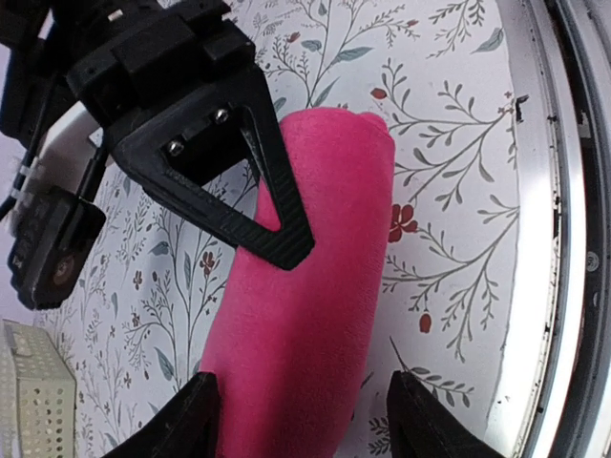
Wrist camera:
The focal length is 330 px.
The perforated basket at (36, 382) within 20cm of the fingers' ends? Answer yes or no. No
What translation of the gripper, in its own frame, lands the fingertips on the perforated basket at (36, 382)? Left by 302mm; down by 183mm; forward by 88mm
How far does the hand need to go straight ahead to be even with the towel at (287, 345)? Approx. 14mm
